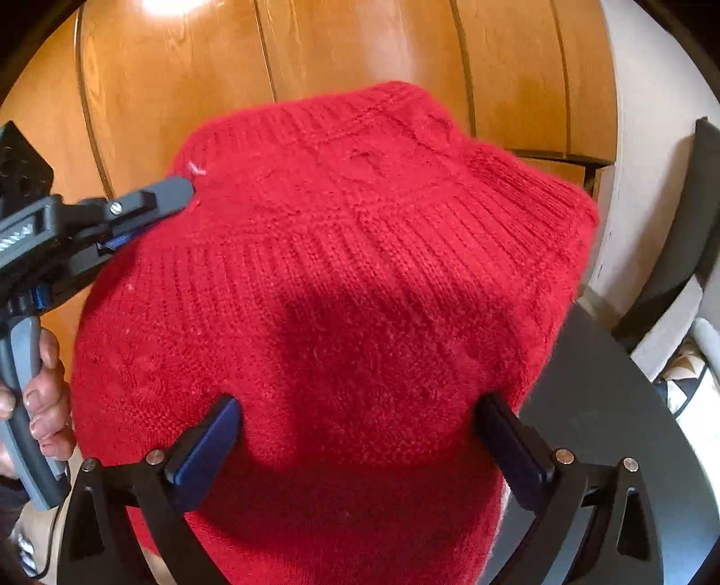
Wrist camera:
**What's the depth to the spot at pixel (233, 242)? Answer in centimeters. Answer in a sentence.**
It's 12.6 cm away.

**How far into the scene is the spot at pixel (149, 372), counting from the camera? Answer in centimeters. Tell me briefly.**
About 9.9 cm.

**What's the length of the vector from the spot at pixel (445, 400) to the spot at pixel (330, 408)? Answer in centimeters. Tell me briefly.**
Looks like 4.3 cm.

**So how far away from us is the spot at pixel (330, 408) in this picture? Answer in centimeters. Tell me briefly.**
Estimated at 10.0 cm.

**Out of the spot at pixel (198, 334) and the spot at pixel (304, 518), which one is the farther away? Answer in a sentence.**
The farther one is the spot at pixel (198, 334).

